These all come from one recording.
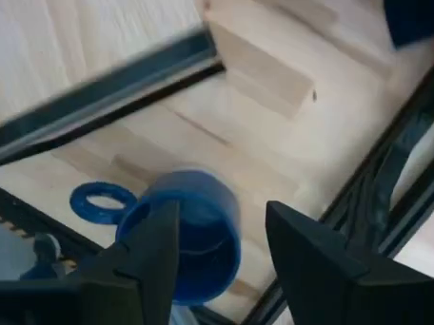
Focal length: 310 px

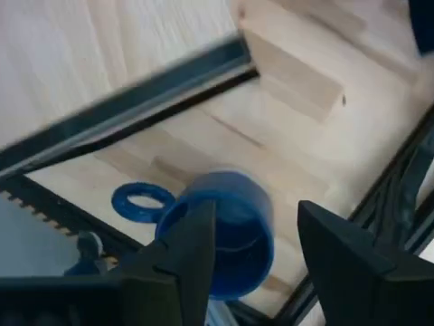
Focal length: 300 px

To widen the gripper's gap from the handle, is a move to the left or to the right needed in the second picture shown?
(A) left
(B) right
B
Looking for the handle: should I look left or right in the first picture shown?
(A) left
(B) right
A
